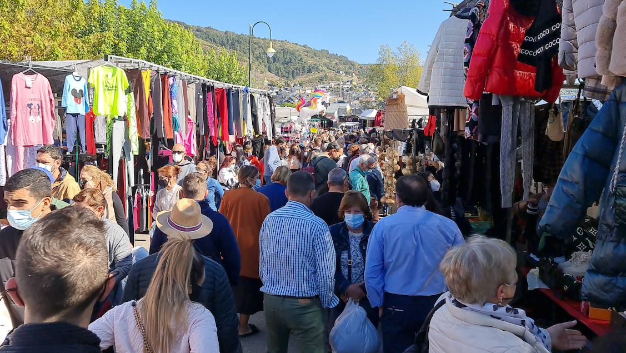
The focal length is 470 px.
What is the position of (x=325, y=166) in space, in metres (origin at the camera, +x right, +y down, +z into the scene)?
(0.20, -0.16, 7.65)

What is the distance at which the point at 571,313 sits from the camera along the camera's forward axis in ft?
11.4

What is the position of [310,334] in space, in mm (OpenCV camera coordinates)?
(-19, 1190, 3594)

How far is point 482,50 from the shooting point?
11.2 feet

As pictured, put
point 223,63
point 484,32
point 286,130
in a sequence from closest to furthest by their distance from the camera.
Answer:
1. point 484,32
2. point 286,130
3. point 223,63

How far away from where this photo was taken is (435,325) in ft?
7.04

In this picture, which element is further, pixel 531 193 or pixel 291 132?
pixel 291 132

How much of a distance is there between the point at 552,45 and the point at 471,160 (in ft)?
5.47

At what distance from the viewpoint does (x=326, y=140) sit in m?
16.7

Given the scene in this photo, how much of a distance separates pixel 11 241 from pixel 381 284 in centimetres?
268

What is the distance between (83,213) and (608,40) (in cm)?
221

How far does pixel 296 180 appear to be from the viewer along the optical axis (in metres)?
3.84

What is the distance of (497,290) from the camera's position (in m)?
2.08

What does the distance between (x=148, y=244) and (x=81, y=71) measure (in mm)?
3138

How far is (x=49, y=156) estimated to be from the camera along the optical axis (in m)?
5.24

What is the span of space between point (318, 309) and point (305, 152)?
40.9ft

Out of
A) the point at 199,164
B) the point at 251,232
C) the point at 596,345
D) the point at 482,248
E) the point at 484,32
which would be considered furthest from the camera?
the point at 199,164

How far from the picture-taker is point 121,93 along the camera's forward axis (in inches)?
271

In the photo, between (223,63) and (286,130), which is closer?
(286,130)

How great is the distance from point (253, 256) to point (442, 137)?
8.05ft

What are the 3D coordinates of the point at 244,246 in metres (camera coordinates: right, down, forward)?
(-0.76, 0.78, 5.25)

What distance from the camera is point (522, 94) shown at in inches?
134

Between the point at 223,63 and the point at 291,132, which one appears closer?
the point at 291,132
